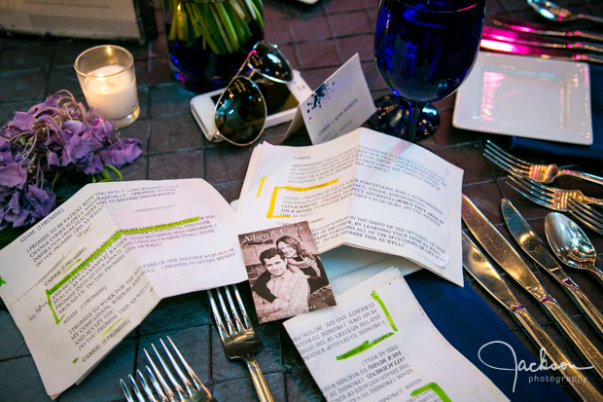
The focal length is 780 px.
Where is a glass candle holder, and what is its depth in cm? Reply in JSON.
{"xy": [109, 83], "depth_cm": 67.9}
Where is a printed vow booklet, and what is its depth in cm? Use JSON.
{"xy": [361, 198], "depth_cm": 59.8}
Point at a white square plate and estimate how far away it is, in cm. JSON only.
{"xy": [526, 98], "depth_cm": 70.5}
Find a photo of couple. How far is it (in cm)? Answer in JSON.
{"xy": [285, 272], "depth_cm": 57.1}
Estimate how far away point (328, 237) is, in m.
0.583
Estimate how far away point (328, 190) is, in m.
0.616
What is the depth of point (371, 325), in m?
0.551
